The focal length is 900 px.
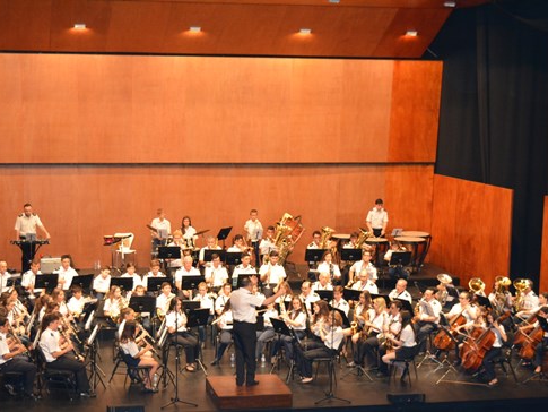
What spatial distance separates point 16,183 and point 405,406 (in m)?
9.97

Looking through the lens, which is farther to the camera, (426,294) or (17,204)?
(17,204)

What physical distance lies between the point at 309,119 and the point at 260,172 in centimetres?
158

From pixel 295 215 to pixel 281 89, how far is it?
2.79 m

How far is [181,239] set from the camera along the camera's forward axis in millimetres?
17583

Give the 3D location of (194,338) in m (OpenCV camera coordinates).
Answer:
(-1.22, 2.04, 13.85)

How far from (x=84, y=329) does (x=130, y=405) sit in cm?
201

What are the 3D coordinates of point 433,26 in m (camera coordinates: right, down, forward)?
(3.47, -3.90, 19.76)

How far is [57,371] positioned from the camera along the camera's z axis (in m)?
12.4

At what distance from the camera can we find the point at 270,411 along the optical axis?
39.7ft

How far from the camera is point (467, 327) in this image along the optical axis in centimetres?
1372

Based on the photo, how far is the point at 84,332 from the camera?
1368 cm

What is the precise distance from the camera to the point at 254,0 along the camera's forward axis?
58.5 feet

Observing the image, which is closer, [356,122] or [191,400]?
[191,400]

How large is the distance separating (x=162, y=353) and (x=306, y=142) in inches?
300

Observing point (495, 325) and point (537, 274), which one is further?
point (537, 274)

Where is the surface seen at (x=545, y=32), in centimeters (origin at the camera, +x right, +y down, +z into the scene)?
(487, -311, 1632)

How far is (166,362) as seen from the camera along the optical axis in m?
13.0

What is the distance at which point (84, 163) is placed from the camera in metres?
18.9

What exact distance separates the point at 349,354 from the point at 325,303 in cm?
188

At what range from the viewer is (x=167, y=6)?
1781 centimetres
